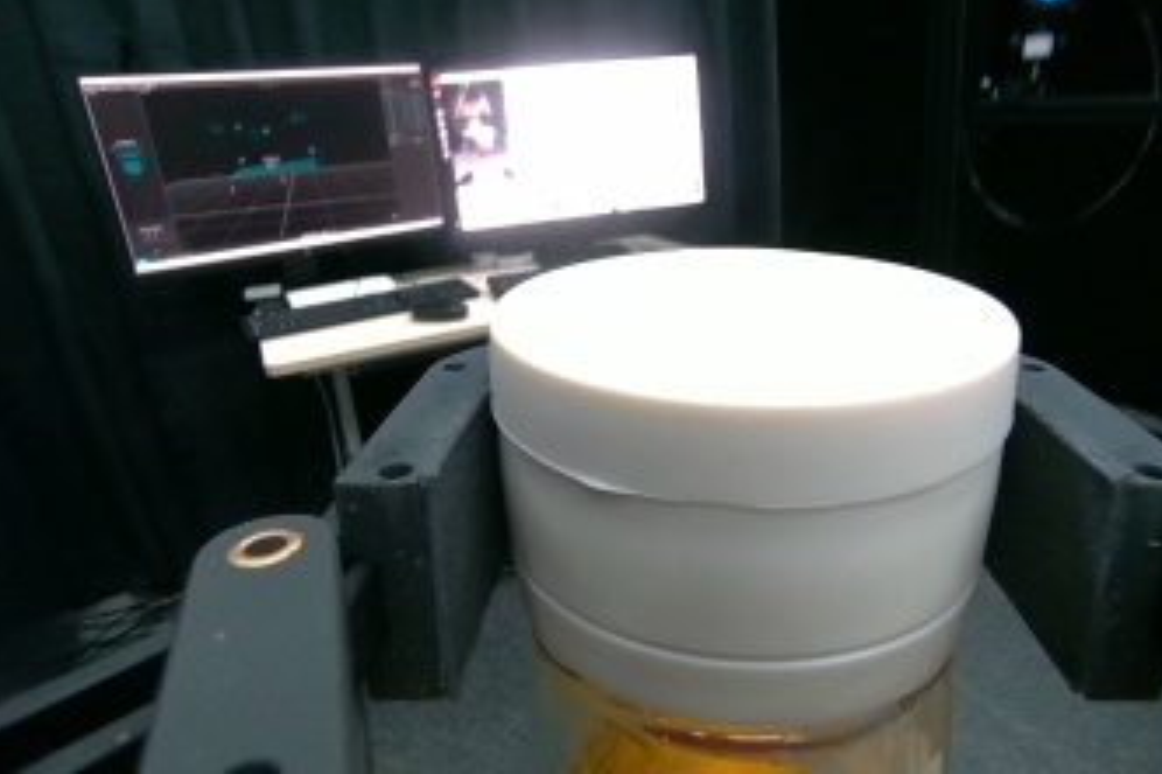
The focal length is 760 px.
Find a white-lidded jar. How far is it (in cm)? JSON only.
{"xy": [754, 397], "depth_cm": 6.2}
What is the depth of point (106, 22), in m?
1.54
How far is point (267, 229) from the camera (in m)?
1.57
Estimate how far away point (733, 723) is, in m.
0.07
